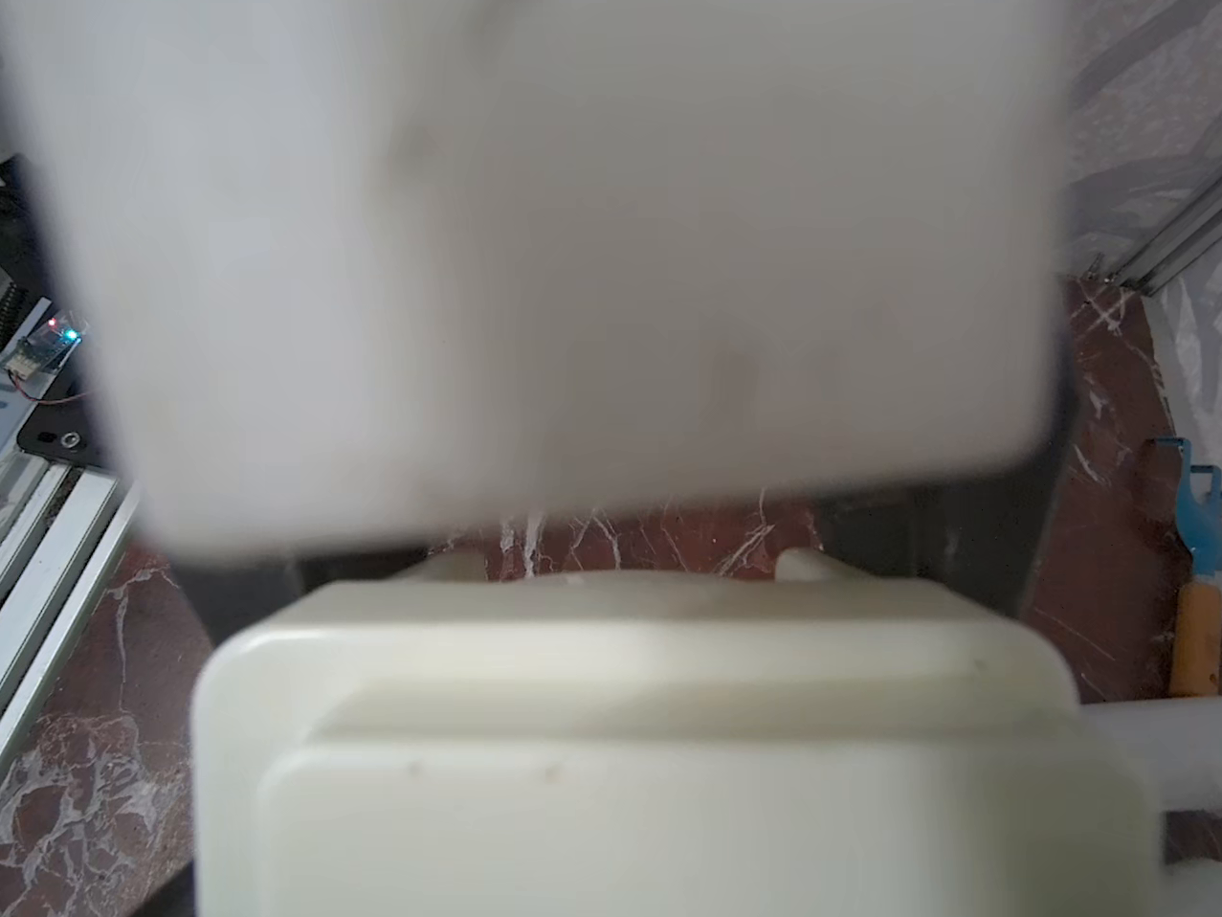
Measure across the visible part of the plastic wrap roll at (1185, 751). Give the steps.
Actual size ≈ 5.9 cm
Endpoints: (1185, 698), (1185, 809)
Apparent size = 809 - 698 = 111 px
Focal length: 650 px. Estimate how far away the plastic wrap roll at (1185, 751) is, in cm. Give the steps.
Depth = focal length * actual size / apparent size = 650 * 5.9 / 111 = 34.5 cm
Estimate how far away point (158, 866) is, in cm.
31.4
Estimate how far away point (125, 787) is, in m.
0.326
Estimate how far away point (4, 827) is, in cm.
31.3
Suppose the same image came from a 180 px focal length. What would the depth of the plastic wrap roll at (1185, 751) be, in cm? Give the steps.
Depth = focal length * actual size / apparent size = 180 * 5.9 / 111 = 9.6 cm
